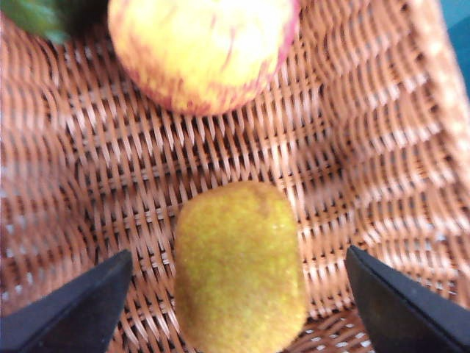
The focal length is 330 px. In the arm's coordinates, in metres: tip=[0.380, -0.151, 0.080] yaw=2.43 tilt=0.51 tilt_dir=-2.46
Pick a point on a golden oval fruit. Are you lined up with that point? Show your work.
Golden oval fruit: at (239, 268)
Going straight down, the gripper lands at: (243, 257)
Offset right in the image ≈ -0.002 m
Offset up in the image ≈ -0.003 m
Image right, in the arm's axes = (cos(yaw), sin(yaw)) = (cos(2.43), sin(2.43)) = (-0.757, 0.653)
Image up, in the arm's axes = (-sin(yaw), cos(yaw)) = (-0.653, -0.757)
Move = offset right · image right + offset up · image up = -0.002 · (-0.757, 0.653) + (-0.003) · (-0.653, -0.757) = (0.003, 0.001) m
New position = tip + move = (0.380, -0.151) + (0.003, 0.001) = (0.383, -0.150) m
Distance to move = √(0.003² + 0.001²) = 0.003 m
Lined up (within 0.02 m)? 0.003 < 0.02, so yes
